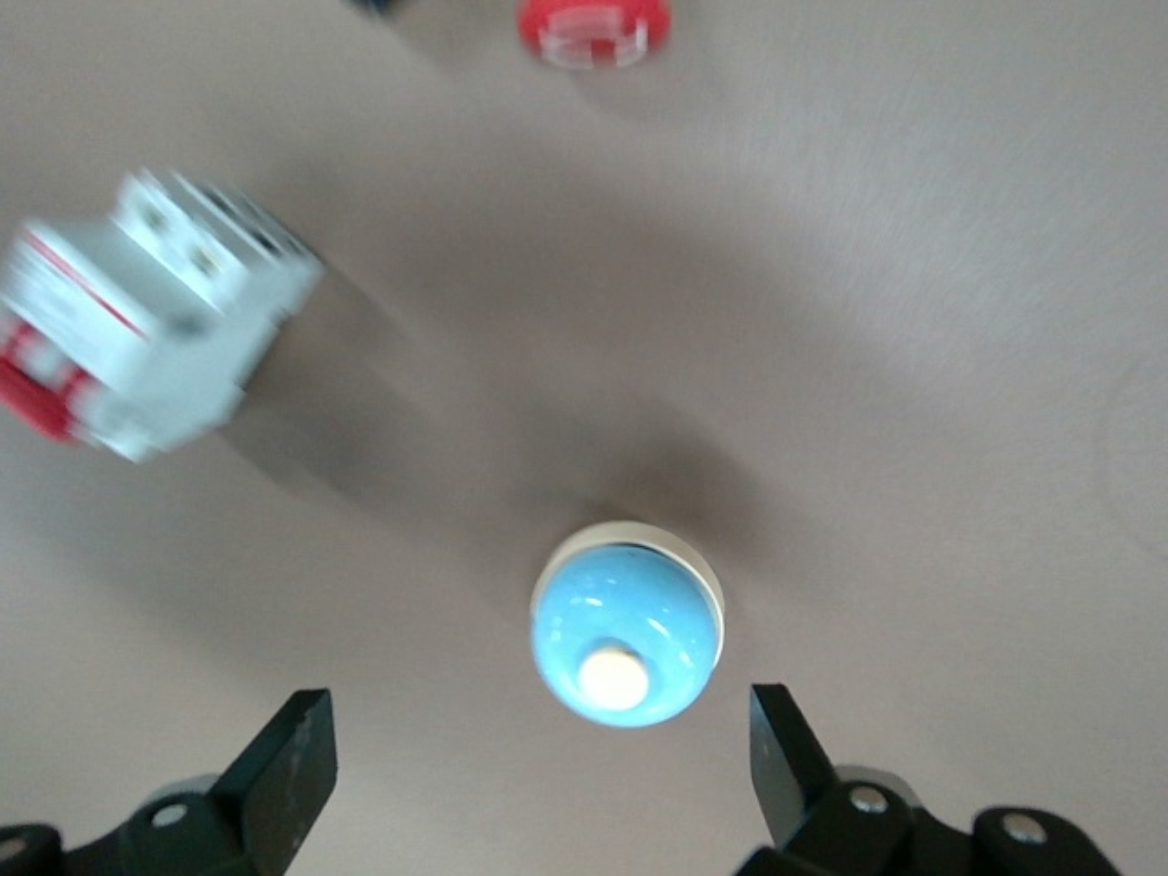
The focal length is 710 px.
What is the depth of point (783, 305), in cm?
20.5
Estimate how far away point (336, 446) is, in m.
0.244
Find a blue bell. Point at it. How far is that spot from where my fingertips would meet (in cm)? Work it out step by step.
Where the fingertips would meet: pixel (541, 697), depth ≈ 16.4 cm
Blue bell: pixel (625, 632), depth ≈ 20.4 cm
Ahead = object depth − fingertip depth = 20.4 − 16.4 = 4.0 cm
Right of the fingertips ≈ 2.1 cm
Down from the fingertips ≈ -0.4 cm
Total distance = √(ahead² + right² + down²) = √(4.0² + 2.1² + (-0.4)²) = 4.5 cm
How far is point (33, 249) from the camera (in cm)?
17.1
